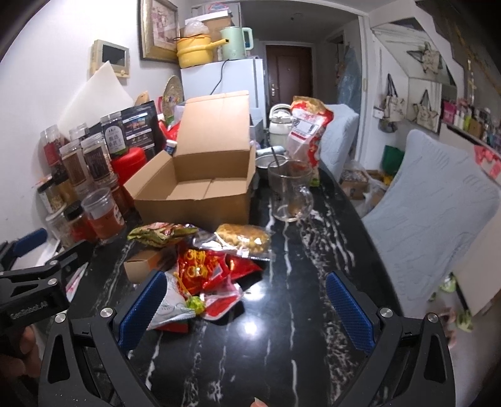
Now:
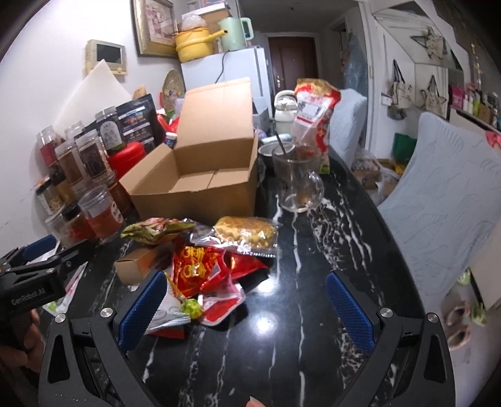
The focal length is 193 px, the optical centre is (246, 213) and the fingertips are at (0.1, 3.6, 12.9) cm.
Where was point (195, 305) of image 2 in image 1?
[198, 302]
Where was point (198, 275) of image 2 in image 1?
[201, 276]
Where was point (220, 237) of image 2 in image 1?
[221, 242]
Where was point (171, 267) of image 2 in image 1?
[175, 267]
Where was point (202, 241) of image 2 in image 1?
[204, 245]
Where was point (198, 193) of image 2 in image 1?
[200, 202]
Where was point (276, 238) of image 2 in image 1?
[269, 244]
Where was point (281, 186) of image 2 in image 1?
[275, 197]
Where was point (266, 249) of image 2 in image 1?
[262, 254]
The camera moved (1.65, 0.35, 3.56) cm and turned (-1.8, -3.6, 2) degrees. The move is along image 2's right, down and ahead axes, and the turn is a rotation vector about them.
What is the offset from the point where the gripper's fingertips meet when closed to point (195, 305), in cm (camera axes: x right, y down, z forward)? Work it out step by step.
Match in image 1: (198, 302)
Lens distortion: too large to triangulate
Estimated depth: about 21.0 cm
Right of the camera: about -6.3 cm
Down from the camera: about 11.2 cm
From the fingertips = (right, down, depth) - fingertips = (-6.3, 11.2, 21.0) - (0.1, 3.6, 12.9) = (-6.4, 7.6, 8.1) cm
Between the fingers? no
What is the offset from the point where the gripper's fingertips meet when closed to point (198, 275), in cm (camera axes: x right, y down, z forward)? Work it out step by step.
Match in image 1: (201, 276)
Lens distortion: small
With the camera's turn undone = (201, 276) rotated by (1.8, 3.6, -2) degrees = (216, 270)
Parallax in x = 216 - 198 = 18 px
Pixels from centre = 216 - 246 = -30 px
Depth = (focal length * move right - pixels from centre * move ahead) / parallax = (193 * 1.65 - (-30) * 3.56) / 18 = (318.45 - (-106.8)) / 18 = 425.25 / 18 = 23.6 cm
Right of the camera: about -6.3 cm
Down from the camera: about 8.1 cm
From the fingertips = (right, down, depth) - fingertips = (-6.3, 8.1, 23.6) - (0.1, 3.6, 12.9) = (-6.4, 4.5, 10.7) cm
Between the fingers? no
